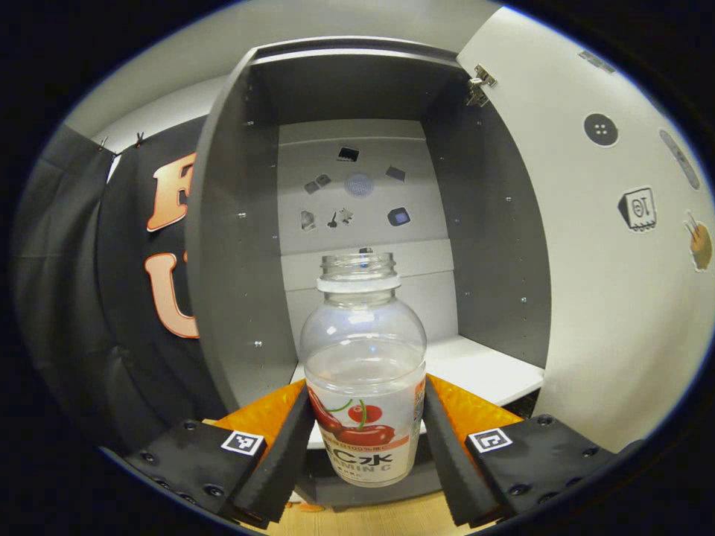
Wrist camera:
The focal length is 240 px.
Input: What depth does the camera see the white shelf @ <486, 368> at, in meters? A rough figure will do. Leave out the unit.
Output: 0.29
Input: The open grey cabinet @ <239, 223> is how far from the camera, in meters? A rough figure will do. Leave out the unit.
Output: 0.25
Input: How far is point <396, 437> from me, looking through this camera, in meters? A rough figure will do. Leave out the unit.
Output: 0.10
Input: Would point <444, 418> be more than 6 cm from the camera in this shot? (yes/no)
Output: Yes.
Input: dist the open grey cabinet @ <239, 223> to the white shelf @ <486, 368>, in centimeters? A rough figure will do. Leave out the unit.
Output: 40
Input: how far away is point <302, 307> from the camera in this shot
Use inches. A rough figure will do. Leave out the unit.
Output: 18
